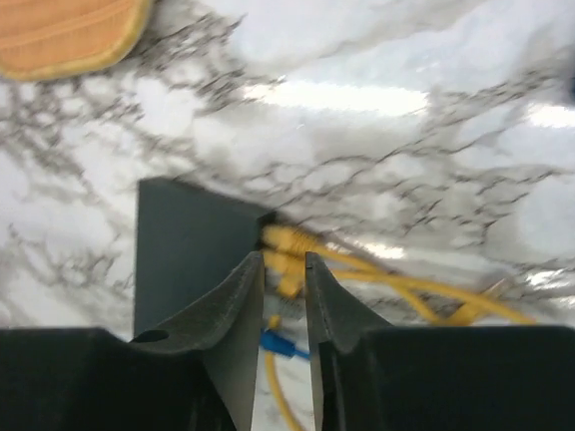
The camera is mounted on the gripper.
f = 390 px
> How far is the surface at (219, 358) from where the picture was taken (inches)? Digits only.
3.0
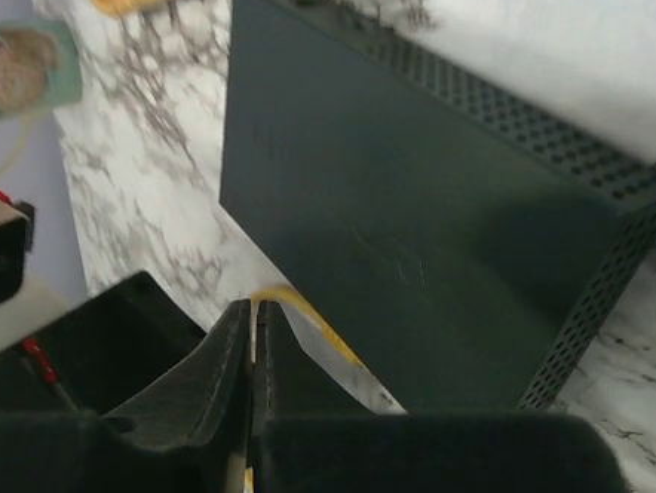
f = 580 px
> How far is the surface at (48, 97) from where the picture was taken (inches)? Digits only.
18.9
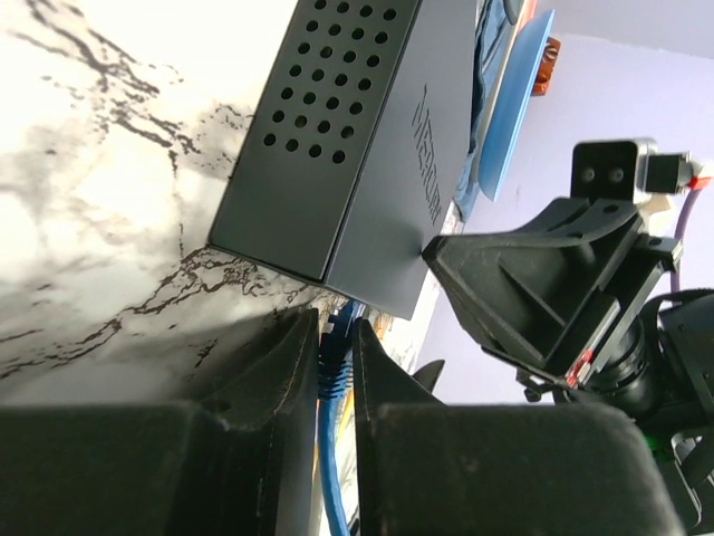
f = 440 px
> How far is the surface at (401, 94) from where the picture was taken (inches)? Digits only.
3.5
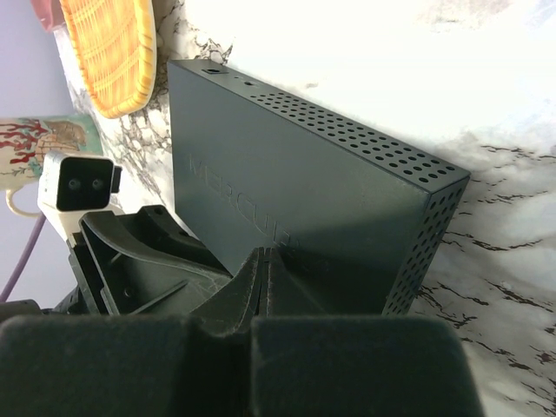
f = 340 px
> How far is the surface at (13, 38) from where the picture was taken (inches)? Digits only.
20.4
